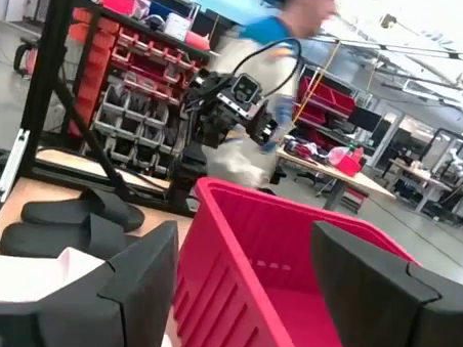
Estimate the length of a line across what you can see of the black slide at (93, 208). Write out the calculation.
Actual span ≈ 22.8 cm
Endpoints: (27, 203), (142, 212)
Span in the image = sqrt((142 - 27)^2 + (212 - 203)^2) = 115 px
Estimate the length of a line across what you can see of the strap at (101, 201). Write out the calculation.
Actual span ≈ 10.5 cm
Endpoints: (83, 192), (129, 216)
Span in the image = sqrt((129 - 83)^2 + (216 - 192)^2) = 52 px
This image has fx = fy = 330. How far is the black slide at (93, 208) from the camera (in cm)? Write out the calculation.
Depth = focal length * actual span / span in the image = 330 * 22.8 / 115 = 65.4 cm
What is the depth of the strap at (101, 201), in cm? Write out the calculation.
Depth = focal length * actual span / span in the image = 330 * 10.5 / 52 = 66.6 cm
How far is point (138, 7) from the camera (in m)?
2.160
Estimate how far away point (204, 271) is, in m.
0.468
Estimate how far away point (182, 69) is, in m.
2.264
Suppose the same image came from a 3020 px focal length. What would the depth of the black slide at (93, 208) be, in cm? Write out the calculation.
Depth = focal length * actual span / span in the image = 3020 * 22.8 / 115 = 598.7 cm
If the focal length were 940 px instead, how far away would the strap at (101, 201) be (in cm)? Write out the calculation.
Depth = focal length * actual span / span in the image = 940 * 10.5 / 52 = 189.8 cm
